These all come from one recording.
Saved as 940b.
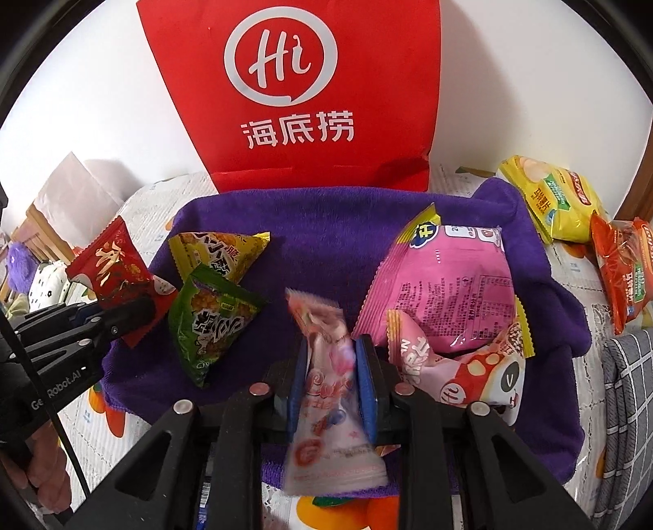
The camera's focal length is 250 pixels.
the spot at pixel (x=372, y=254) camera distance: 0.198 m
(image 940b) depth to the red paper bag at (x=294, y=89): 0.144 m
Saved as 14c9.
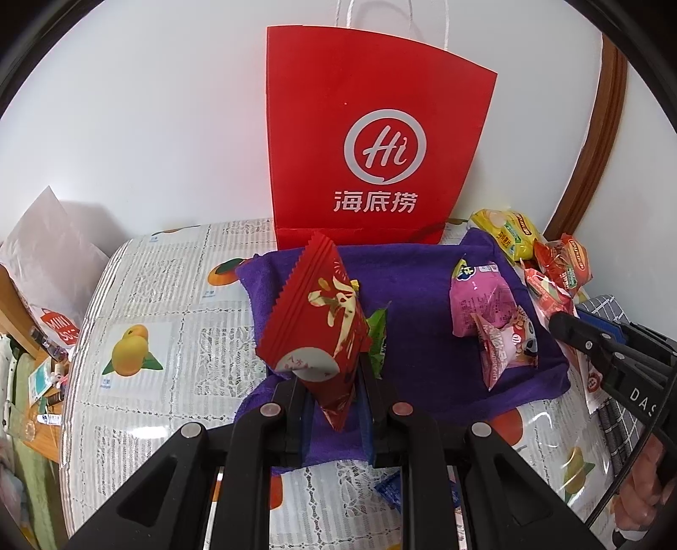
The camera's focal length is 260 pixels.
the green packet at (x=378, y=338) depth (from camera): 0.194 m
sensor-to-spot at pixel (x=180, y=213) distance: 0.345 m
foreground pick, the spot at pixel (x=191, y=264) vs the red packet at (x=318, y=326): the red packet at (x=318, y=326)
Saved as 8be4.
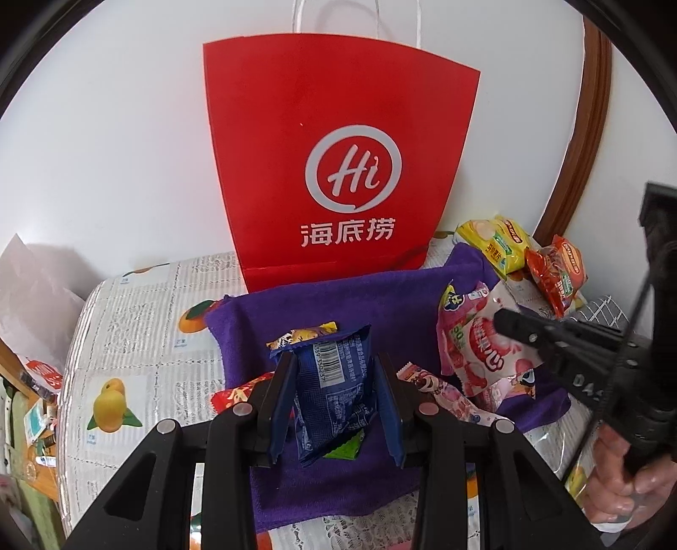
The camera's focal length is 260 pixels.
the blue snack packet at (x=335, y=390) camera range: 0.114 m
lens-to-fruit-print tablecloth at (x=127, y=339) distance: 0.242 m
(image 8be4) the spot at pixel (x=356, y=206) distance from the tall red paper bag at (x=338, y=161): 0.049 m
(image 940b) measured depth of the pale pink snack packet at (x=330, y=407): 0.089 m
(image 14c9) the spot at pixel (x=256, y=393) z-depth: 0.175 m
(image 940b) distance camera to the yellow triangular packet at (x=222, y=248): 0.169 m
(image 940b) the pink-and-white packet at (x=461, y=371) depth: 0.091 m
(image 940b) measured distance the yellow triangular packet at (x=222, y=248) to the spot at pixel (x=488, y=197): 0.234 m
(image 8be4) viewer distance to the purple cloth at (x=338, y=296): 0.278 m
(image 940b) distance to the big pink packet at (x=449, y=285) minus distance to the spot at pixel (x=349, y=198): -0.074 m
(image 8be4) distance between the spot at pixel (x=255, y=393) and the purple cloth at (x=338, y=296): 0.196 m
